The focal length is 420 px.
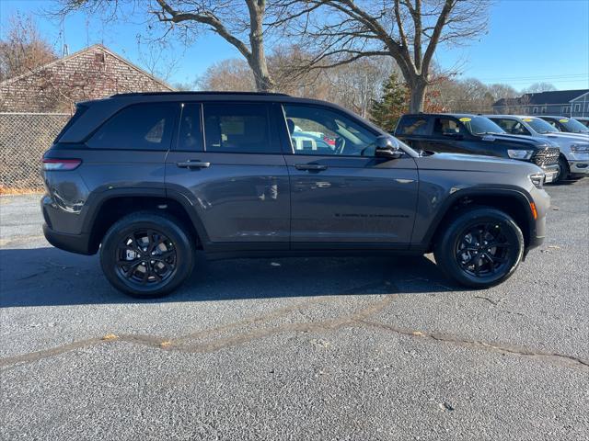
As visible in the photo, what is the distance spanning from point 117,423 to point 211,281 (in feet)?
7.42

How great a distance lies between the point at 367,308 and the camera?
3824 mm

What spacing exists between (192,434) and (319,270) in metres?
2.78

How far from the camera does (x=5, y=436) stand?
7.44ft

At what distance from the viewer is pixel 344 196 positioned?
3984 mm

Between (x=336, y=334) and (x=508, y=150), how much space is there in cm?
819

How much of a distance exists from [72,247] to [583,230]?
282 inches

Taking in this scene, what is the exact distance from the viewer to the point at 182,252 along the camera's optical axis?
13.2ft

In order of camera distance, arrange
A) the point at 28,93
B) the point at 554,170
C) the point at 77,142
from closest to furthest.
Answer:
the point at 77,142, the point at 554,170, the point at 28,93

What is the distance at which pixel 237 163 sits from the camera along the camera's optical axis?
391 centimetres

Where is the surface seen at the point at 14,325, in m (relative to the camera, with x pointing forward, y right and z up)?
(3.56, -2.35, -0.89)

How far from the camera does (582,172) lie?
11695mm

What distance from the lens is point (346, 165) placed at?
3.96 meters

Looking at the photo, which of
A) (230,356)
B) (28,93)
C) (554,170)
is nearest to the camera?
(230,356)

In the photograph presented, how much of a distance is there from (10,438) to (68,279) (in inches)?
103

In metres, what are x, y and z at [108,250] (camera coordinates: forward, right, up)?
(3.94, -1.73, -0.28)

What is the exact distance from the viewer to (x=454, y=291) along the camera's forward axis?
4.21 meters

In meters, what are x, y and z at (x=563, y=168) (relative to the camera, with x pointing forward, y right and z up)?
(11.85, 7.52, 1.45)

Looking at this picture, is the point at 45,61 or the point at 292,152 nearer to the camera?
the point at 292,152

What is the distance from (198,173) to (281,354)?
1.80 m

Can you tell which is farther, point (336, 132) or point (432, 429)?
point (336, 132)

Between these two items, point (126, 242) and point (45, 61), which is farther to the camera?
point (45, 61)

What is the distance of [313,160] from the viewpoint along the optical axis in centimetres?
395
